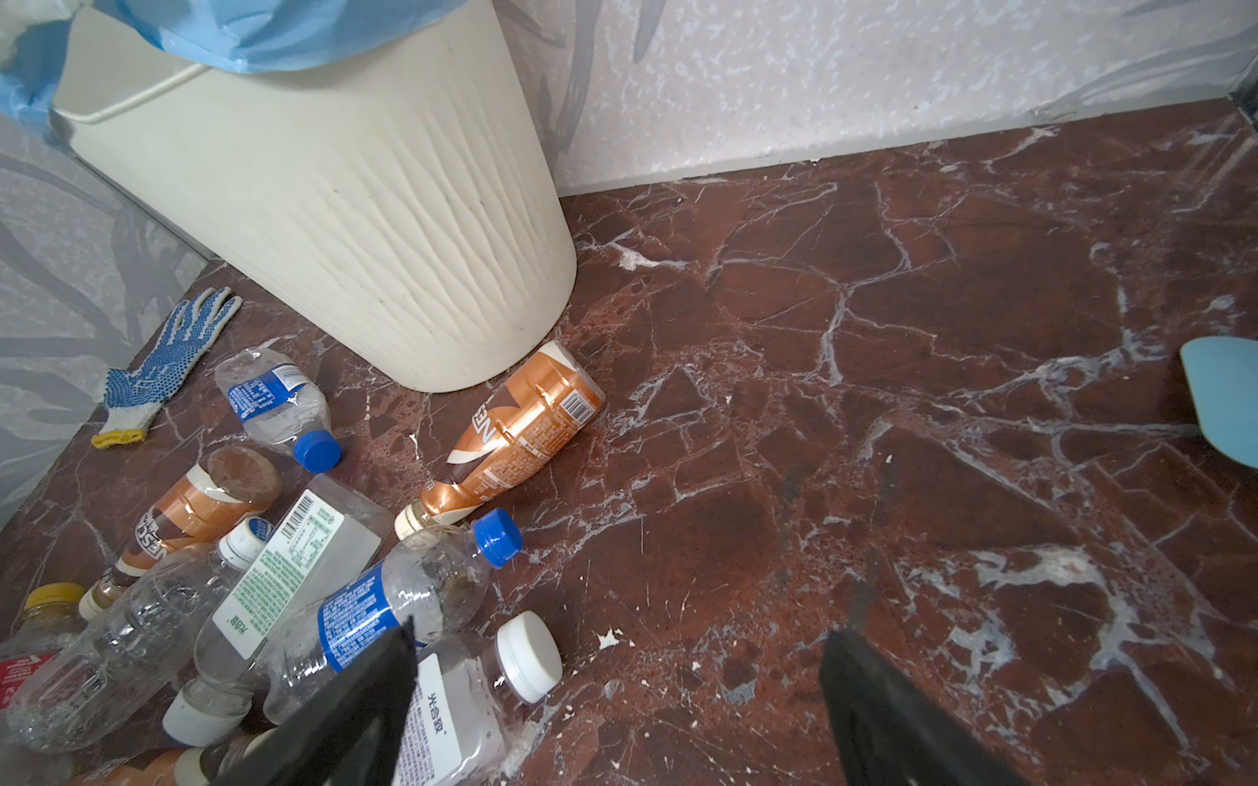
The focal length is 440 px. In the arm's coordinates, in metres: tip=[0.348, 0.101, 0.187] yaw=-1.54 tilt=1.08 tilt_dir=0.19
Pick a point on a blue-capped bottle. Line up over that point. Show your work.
Blue-capped bottle: at (430, 582)
Where the gripper would land: (703, 685)
Offset right in the picture ≈ -0.142 m
Offset up in the picture ≈ 0.048 m
Picture right, in the arm's axes = (cos(yaw), sin(yaw)) = (cos(-1.54), sin(-1.54)) = (0.031, -1.000)
Picture up, in the arm's axes = (-sin(yaw), cos(yaw)) = (1.000, 0.031)
Move = offset right · picture right + offset up · picture up = -0.142 · (0.031, -1.000) + 0.048 · (1.000, 0.031) = (0.044, 0.143) m
New position = tip + move = (0.348, 0.101) + (0.044, 0.143) = (0.392, 0.244) m
Length of the move = √(0.044² + 0.143²) = 0.150 m
Lined up to begin with (within 0.02 m)? 0.150 ≥ 0.02, so no
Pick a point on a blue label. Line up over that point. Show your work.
Blue label: at (255, 397)
Where the gripper would land: (703, 685)
Offset right in the picture ≈ -0.364 m
Offset up in the picture ≈ 0.211 m
Picture right, in the arm's axes = (cos(yaw), sin(yaw)) = (cos(-1.54), sin(-1.54)) = (0.031, -1.000)
Picture up, in the arm's axes = (-sin(yaw), cos(yaw)) = (1.000, 0.031)
Move = offset right · picture right + offset up · picture up = -0.364 · (0.031, -1.000) + 0.211 · (1.000, 0.031) = (0.200, 0.371) m
New position = tip + move = (0.348, 0.101) + (0.200, 0.371) = (0.548, 0.472) m
Length of the move = √(0.200² + 0.371²) = 0.421 m
Lined up to begin with (within 0.02 m)? 0.421 ≥ 0.02, so no
